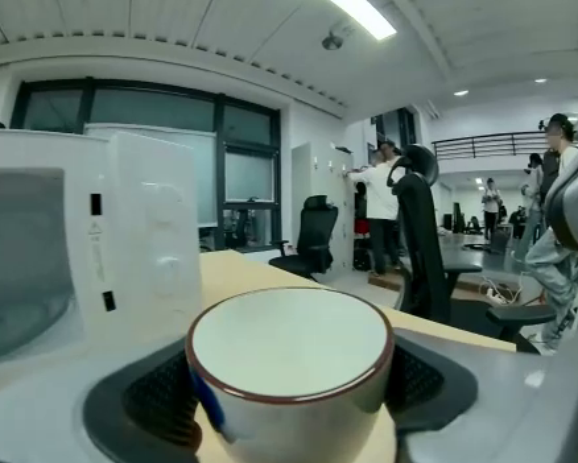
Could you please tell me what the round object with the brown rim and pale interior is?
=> A cup or bowl
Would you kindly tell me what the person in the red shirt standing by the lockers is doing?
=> The shirt by the lockers is white, not red.
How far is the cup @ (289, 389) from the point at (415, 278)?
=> 0.78 metres or so.
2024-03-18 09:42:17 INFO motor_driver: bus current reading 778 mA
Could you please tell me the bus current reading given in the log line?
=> 778 mA
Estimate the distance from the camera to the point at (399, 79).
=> Estimated at 2.28 metres.
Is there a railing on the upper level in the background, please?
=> Yes, there is.
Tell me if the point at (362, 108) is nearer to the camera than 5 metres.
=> Yes
